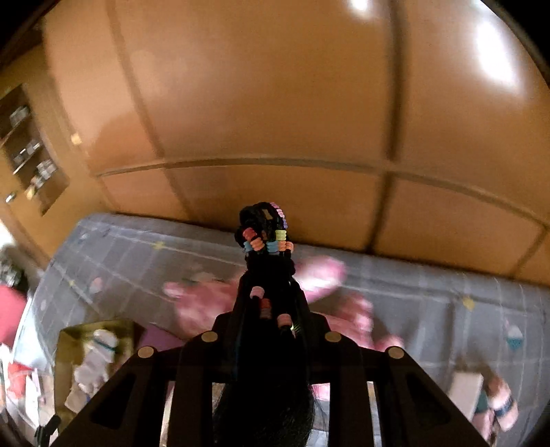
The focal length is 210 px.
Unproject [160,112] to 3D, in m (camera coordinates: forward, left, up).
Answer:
(0.270, 0.182, 0.210)

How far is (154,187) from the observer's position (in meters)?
0.433

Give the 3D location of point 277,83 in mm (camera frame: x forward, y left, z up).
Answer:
(196, -8, 180)

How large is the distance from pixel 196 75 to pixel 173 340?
32.7 cm

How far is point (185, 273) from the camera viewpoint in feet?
1.210

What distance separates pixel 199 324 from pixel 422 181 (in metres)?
0.322

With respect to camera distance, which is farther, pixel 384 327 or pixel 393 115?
pixel 384 327

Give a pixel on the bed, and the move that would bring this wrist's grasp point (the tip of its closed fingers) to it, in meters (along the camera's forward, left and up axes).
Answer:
(429,292), offset (0.133, -0.256, -0.049)

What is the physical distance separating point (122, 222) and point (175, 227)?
249 mm

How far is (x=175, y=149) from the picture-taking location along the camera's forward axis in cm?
32.4

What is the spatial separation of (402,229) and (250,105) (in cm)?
28.4

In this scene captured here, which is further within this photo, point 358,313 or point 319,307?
point 319,307

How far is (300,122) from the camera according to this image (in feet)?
0.747

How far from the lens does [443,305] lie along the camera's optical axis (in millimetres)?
242

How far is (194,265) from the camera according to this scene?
378 mm

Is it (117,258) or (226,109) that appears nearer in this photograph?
(226,109)

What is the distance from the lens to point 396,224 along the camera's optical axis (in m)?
0.285

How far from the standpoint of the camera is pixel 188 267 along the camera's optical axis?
378 mm
